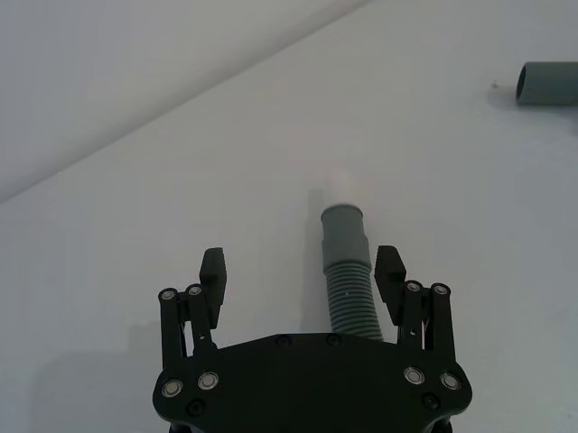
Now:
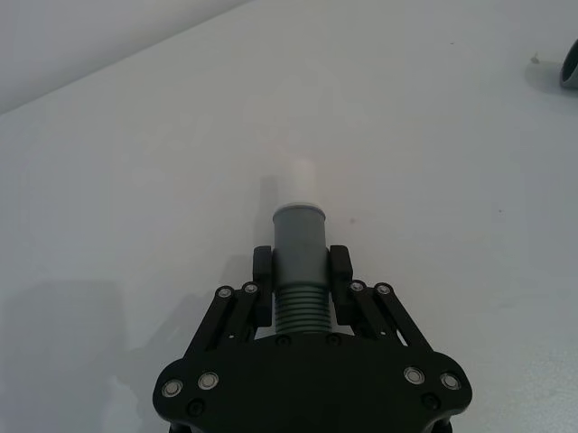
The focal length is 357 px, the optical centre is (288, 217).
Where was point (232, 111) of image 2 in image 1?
[250, 146]
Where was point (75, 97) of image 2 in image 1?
[123, 147]
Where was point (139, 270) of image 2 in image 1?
[185, 274]
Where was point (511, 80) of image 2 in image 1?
[476, 102]
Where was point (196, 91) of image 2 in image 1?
[220, 134]
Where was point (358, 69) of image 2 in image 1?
[350, 105]
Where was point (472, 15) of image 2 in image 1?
[441, 54]
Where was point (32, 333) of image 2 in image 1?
[104, 328]
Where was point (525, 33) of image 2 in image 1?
[485, 65]
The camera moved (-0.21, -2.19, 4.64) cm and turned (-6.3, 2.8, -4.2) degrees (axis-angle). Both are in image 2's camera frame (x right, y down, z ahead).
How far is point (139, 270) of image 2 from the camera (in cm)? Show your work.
Same point in image 1: (185, 274)
Lens distortion: small
Without the rotation = (185, 274) rotated by (6.3, -2.8, 4.2) degrees = (164, 227)
Shift in y = 227 − 270 = -43 px
Pixels from centre = 227 − 217 = 10 px
Depth = (focal length × move down − pixels from centre × move ahead) / shift = (357 × (-2.19) − 10 × 4.64) / (-43) = (-781.83 − 46.4) / (-43) = -828.23 / (-43) = 19.3 cm
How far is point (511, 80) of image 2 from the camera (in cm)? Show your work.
Same point in image 1: (476, 102)
Lens distortion: small
Without the rotation = (476, 102) rotated by (6.3, -2.8, 4.2) degrees = (471, 74)
Shift in x = 471 − 511 = -40 px
Pixels from centre = 471 − 288 = 183 px
Depth = (focal length × move right − pixels from centre × move ahead) / shift = (357 × (-0.21) − 183 × 4.64) / (-40) = (-74.97 − 849.12) / (-40) = -924.09 / (-40) = 23.1 cm
